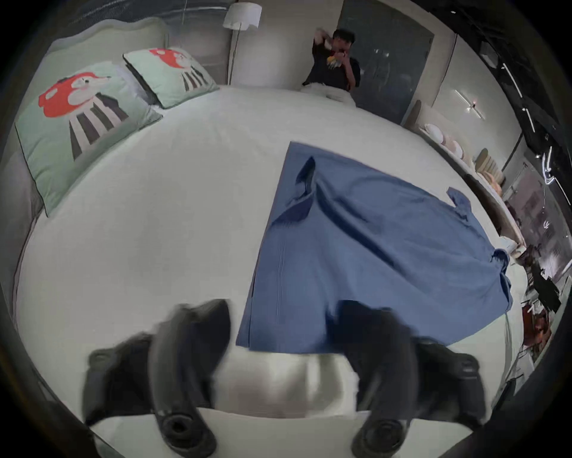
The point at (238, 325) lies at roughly 11.4 centimeters from the camera.
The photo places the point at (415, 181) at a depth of 32.6 centimeters.
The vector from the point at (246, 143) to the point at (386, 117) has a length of 302.5 centimeters.
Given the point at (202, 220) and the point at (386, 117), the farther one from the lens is the point at (386, 117).
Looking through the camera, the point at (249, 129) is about 32.2 centimeters away.
